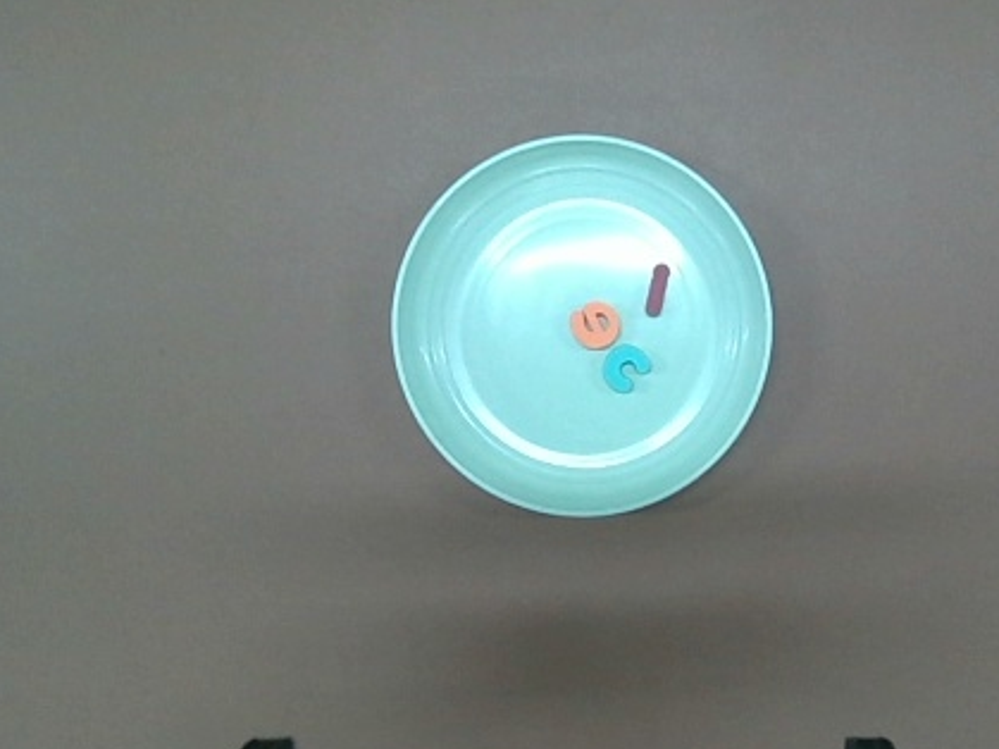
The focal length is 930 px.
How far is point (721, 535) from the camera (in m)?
0.516
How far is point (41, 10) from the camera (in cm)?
49.0
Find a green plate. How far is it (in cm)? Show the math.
Location: (456, 423)
Endpoints: (392, 326), (773, 326)
Span in pixels = 773 - 392 = 381 px
Real span ~ 19.8 cm
Depth = focal length * real span / span in pixels = 930 * 19.8 / 381 = 48.3 cm
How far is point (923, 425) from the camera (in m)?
0.510
